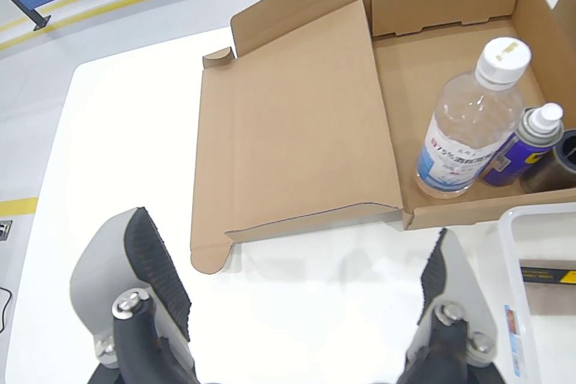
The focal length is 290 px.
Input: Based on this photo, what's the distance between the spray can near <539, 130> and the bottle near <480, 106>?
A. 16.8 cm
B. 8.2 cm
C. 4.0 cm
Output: B
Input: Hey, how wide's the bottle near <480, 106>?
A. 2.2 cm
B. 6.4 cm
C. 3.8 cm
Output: B
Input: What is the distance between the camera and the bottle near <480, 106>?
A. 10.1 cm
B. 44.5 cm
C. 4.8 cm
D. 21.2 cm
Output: D
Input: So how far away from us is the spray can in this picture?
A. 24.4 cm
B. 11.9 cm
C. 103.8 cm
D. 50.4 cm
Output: A
